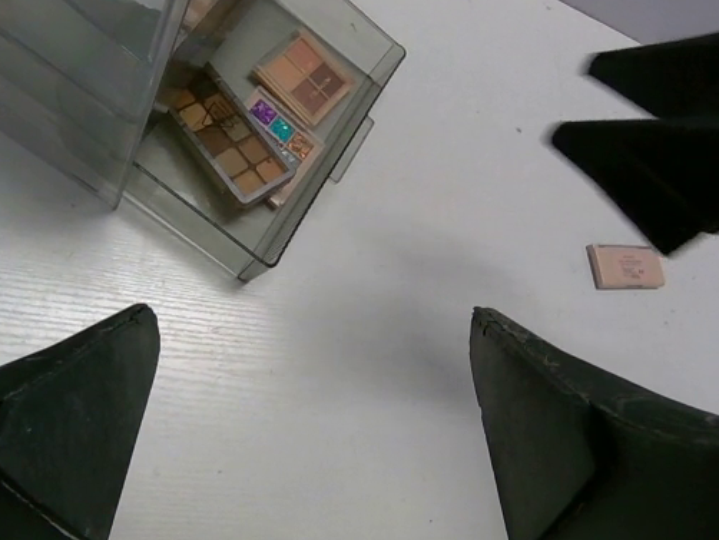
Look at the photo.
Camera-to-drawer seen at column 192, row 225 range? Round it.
0.37 meters.

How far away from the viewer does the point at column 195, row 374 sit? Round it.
0.37 meters.

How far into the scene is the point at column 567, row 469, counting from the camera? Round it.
0.09 meters.

